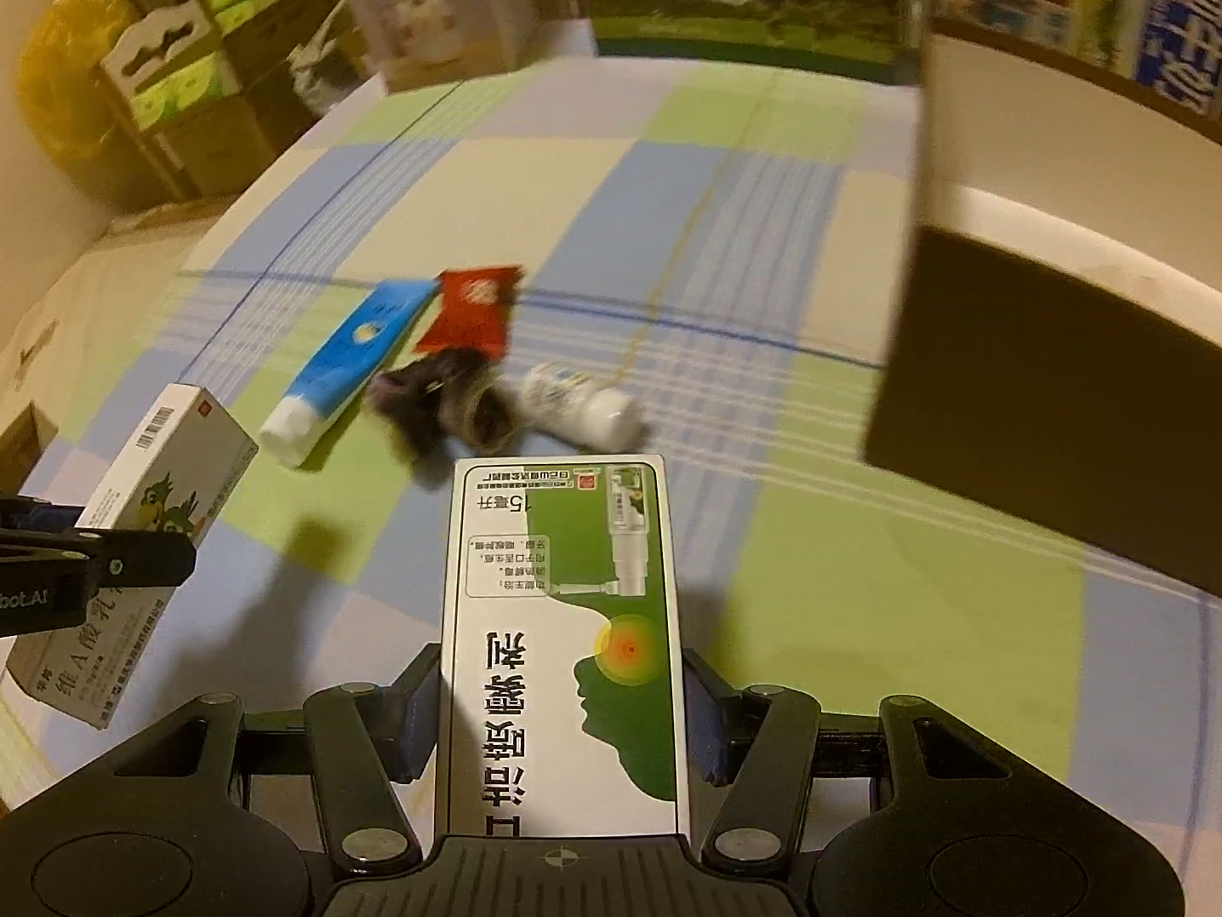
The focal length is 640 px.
From where the picture was taken, the box at pixel (563, 682) is about 0.124m away.
From the viewpoint of this photo, the white cap at pixel (294, 428) is 0.283m away.
Out of the red sachet and the white pill bottle, closest to the camera is the white pill bottle.
Side to side, the width of the white pill bottle is about 0.028m.
In the real world, the longest dimension of the white pill bottle is about 0.054m.
